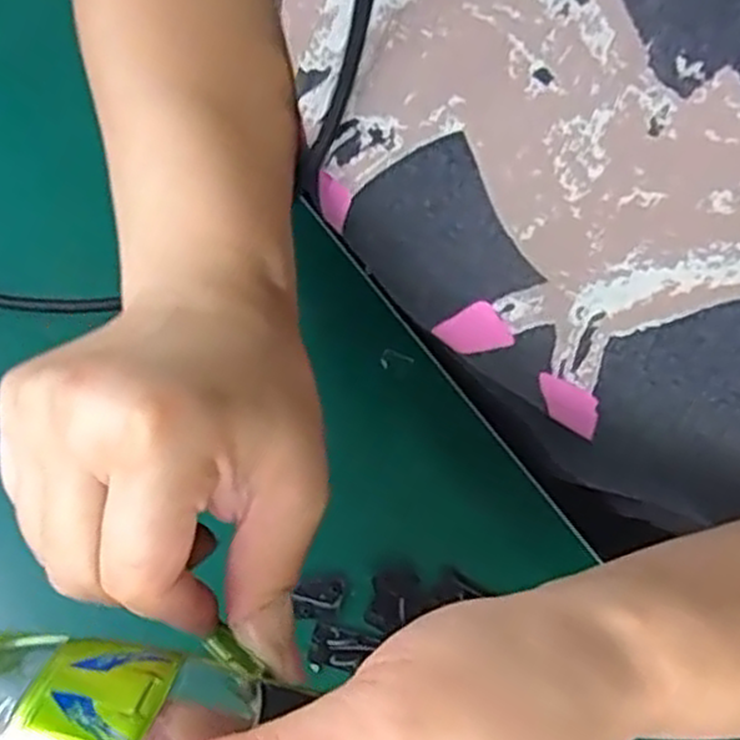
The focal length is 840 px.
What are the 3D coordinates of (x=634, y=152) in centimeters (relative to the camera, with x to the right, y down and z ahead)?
(6.4, -5.2, 22.4)

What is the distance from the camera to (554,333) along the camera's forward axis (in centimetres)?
27.4

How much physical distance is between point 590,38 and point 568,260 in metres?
0.06

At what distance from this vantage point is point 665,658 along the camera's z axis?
0.667ft

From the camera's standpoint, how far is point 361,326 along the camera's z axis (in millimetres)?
376

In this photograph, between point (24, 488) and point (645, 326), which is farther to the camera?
point (645, 326)

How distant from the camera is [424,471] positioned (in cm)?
35.9

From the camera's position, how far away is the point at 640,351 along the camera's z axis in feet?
0.82

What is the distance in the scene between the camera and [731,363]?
0.778 ft

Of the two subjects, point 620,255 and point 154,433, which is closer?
point 154,433

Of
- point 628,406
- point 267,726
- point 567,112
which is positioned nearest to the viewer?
point 267,726

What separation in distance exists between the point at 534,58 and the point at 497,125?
0.02 m

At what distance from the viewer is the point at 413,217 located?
11.27 inches

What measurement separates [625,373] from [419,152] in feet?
0.30

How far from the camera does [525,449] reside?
0.38 m

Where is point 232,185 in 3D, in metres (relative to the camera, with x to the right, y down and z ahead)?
(-0.043, -0.055, 0.266)

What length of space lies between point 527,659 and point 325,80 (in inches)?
7.39

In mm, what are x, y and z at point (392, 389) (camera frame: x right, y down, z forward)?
(9, 11, 372)

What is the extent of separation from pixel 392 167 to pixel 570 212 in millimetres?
65

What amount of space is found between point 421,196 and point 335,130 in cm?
3.5

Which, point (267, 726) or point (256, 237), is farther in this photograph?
point (256, 237)

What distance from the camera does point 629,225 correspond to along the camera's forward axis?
0.766ft

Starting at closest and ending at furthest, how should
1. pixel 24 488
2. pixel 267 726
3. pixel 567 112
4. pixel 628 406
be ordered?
1. pixel 267 726
2. pixel 24 488
3. pixel 567 112
4. pixel 628 406
